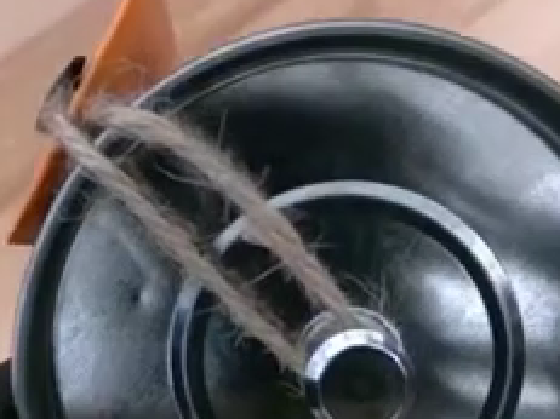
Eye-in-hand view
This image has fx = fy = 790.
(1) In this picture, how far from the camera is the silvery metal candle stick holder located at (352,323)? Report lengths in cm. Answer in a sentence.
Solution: The camera is separated from the silvery metal candle stick holder located at (352,323) by 8.3 cm.
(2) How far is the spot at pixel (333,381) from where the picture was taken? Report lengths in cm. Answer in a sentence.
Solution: The spot at pixel (333,381) is at a depth of 8.3 cm.
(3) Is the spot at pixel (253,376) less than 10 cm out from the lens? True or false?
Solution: True
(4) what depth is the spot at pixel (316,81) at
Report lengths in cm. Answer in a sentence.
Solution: Measured from the camera, the spot at pixel (316,81) is 8.6 cm away.
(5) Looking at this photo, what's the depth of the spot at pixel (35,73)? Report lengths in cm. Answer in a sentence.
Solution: The distance between the camera and the spot at pixel (35,73) comes out to 17.5 cm.
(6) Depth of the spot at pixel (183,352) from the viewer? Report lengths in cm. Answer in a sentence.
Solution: Relative to the camera, the spot at pixel (183,352) sits at a depth of 8.6 cm.
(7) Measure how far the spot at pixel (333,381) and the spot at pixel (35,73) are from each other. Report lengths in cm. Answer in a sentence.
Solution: As the crow flies, the spot at pixel (333,381) to the spot at pixel (35,73) is 12.0 cm.
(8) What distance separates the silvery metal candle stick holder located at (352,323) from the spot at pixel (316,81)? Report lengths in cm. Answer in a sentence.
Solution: Measured point to point, the silvery metal candle stick holder located at (352,323) and the spot at pixel (316,81) are 2.6 cm apart.
